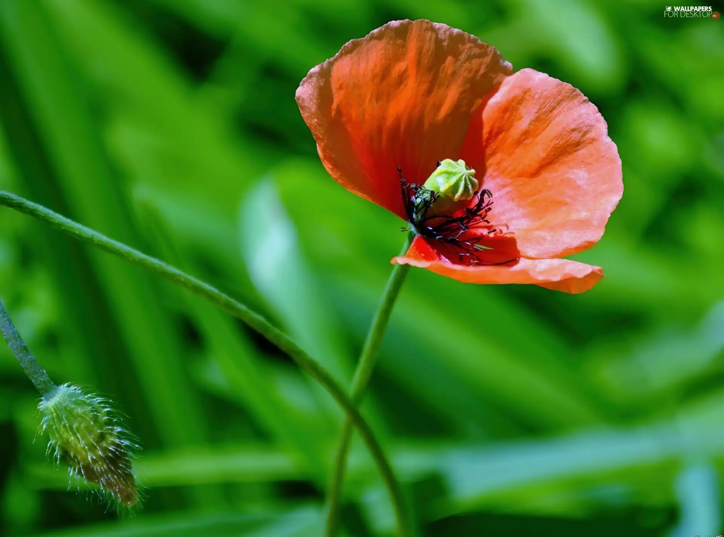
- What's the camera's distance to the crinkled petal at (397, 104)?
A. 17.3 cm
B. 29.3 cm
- A
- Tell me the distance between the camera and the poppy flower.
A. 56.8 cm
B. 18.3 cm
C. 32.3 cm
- B
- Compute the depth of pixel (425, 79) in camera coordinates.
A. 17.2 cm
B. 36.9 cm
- A
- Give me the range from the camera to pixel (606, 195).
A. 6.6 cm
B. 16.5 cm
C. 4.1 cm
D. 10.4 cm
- B
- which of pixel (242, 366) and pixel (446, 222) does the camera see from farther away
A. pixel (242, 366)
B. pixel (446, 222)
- A
